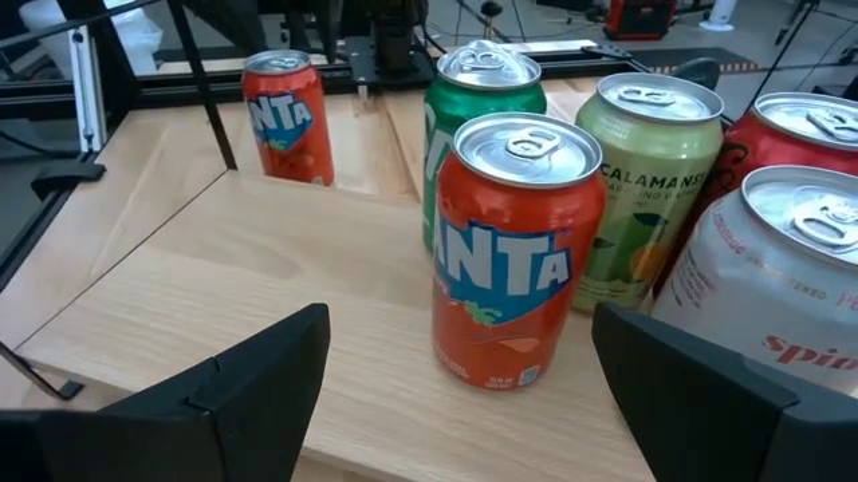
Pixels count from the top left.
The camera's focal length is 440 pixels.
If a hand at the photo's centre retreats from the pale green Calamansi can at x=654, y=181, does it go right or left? left
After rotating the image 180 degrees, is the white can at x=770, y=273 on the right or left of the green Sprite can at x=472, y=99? left
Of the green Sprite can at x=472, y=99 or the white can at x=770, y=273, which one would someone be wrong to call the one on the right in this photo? the green Sprite can
